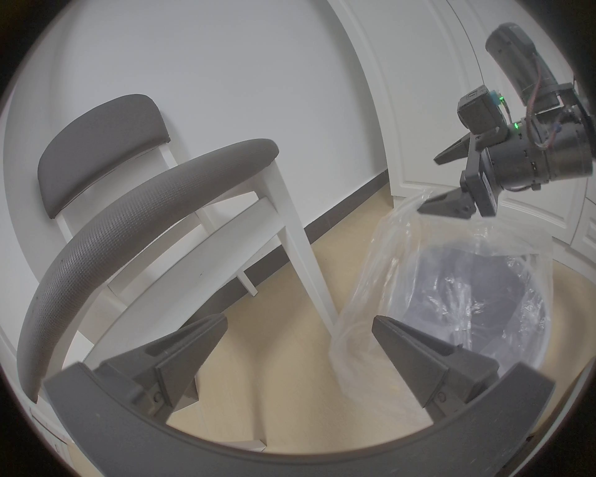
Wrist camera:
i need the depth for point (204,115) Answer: around 37.6 cm
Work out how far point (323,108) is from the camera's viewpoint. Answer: around 58.9 cm
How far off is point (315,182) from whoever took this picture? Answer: around 67.5 cm
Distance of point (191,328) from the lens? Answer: around 6.7 cm
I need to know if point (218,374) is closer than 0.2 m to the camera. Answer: nope
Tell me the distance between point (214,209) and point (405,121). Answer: around 72.9 cm
